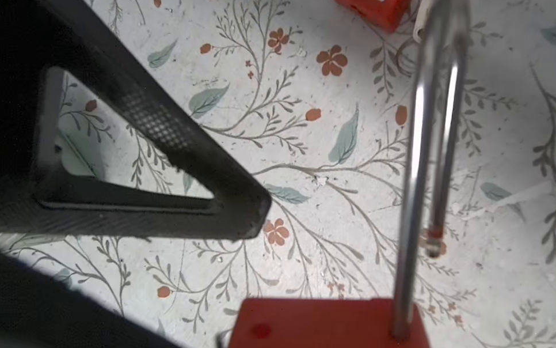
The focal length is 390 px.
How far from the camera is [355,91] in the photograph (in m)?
0.205

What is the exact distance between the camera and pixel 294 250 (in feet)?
0.730

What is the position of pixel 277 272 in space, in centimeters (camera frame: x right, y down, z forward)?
(0.1, 5.4, 22.8)

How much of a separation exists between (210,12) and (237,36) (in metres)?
0.025

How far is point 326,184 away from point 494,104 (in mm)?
94

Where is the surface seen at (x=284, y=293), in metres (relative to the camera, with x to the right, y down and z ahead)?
(0.005, 0.065, 0.226)

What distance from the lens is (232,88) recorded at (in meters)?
0.241

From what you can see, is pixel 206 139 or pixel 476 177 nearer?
pixel 206 139

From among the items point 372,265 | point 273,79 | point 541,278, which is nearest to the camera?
point 541,278

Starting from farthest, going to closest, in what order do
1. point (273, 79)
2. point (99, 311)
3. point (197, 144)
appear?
point (273, 79)
point (197, 144)
point (99, 311)

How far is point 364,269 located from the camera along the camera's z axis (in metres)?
0.203

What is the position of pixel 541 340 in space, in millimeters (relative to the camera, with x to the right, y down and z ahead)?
(123, 73, 164)

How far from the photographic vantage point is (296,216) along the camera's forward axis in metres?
0.222

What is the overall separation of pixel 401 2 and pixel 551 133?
91 millimetres

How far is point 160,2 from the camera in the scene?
0.266 metres

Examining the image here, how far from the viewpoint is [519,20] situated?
168mm

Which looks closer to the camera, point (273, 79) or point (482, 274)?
point (482, 274)

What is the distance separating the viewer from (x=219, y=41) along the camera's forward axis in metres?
0.245

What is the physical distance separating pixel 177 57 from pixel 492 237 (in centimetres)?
21.0

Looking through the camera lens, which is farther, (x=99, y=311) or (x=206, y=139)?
(x=206, y=139)

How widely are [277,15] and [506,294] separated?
0.185 meters

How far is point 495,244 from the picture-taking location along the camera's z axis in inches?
6.82

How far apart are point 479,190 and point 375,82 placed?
2.92 inches
